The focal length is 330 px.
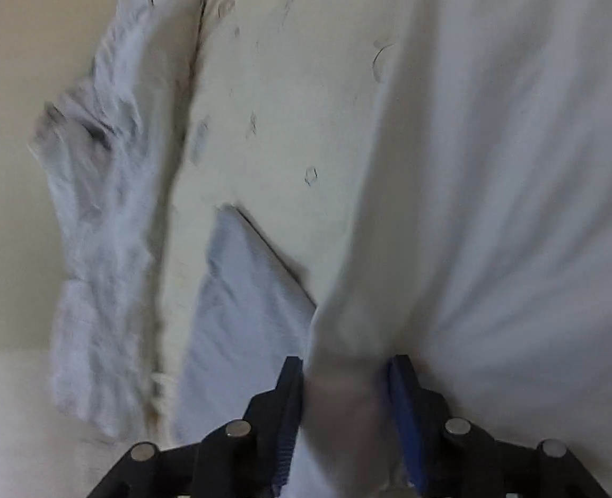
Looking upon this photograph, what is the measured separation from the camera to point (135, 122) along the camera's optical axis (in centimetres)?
38.5

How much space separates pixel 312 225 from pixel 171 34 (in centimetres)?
33.4

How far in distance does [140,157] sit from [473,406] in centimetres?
47.7

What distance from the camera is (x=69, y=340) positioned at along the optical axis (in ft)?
2.297

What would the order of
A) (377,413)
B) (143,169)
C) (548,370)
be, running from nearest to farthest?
(548,370) < (377,413) < (143,169)

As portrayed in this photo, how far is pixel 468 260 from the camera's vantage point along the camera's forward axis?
10.1 cm

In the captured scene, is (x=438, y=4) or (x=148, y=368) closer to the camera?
(x=438, y=4)

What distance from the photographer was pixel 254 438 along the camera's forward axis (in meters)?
0.069

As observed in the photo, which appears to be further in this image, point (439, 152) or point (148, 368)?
point (148, 368)

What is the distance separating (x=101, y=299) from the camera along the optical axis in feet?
2.050

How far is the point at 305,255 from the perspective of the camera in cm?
19.0

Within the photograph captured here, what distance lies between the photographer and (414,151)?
0.352 feet

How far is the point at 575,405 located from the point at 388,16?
0.189 metres

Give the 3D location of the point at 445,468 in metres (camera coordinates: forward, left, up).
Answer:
(0.056, -0.030, -0.049)

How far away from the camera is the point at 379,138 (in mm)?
110

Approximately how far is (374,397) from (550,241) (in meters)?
0.082

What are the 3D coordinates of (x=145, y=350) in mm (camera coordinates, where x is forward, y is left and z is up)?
(547, 310, -183)
